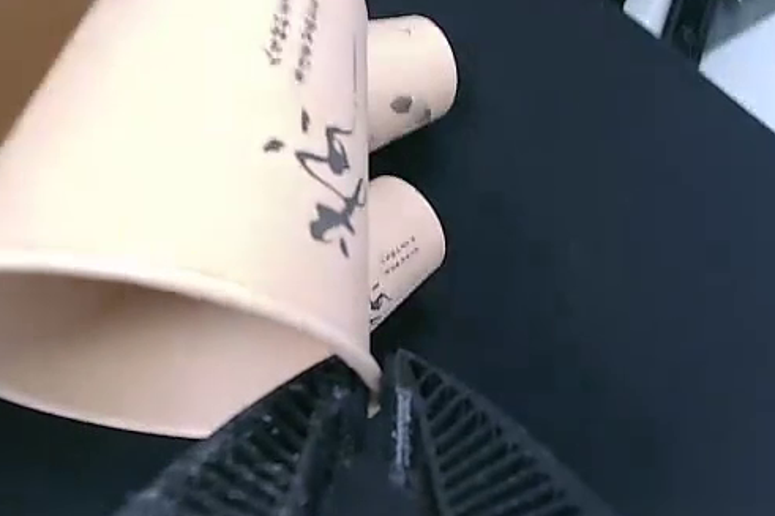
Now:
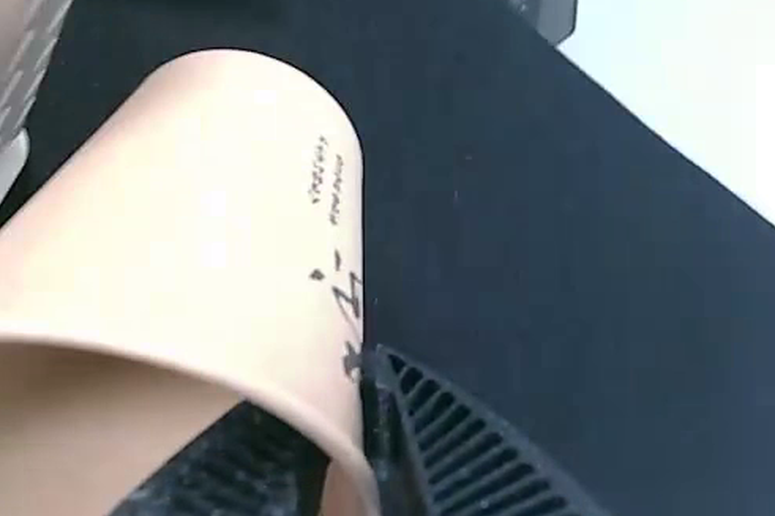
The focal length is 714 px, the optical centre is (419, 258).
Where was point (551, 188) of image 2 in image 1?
[661, 219]
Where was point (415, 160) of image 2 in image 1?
[523, 194]
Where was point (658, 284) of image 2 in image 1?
[764, 318]
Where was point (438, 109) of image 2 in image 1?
[553, 143]
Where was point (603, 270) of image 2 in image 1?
[703, 302]
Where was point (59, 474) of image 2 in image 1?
hidden
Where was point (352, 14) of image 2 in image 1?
[483, 54]
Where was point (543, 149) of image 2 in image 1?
[660, 179]
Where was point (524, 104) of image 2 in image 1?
[648, 133]
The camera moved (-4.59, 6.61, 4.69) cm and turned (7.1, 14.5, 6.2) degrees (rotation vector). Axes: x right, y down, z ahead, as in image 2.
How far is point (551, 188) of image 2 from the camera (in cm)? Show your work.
In image 1: (661, 219)
Lens distortion: small
With the camera's turn undone = (661, 219) rotated by (-7.1, -14.5, -6.2) degrees = (471, 293)
Disparity in y = 293 - 188 = 105 px
Pixels from centre = 293 - 258 = 35 px
Depth = (focal length · move down - pixels from centre · move ahead) / disparity = (714 · 6.61 - 35 · 4.69) / 105 = (4719.54 - 164.15) / 105 = 4555.39 / 105 = 43.4 cm
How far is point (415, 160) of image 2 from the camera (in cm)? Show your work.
In image 1: (523, 194)
Lens distortion: small
With the camera's turn undone = (523, 194) rotated by (-7.1, -14.5, -6.2) degrees = (339, 282)
Disparity in y = 282 - 160 = 122 px
Pixels from centre = 282 - 258 = 24 px
Depth = (focal length · move down - pixels from centre · move ahead) / disparity = (714 · 6.61 - 24 · 4.69) / 122 = (4719.54 - 112.56) / 122 = 4606.98 / 122 = 37.8 cm
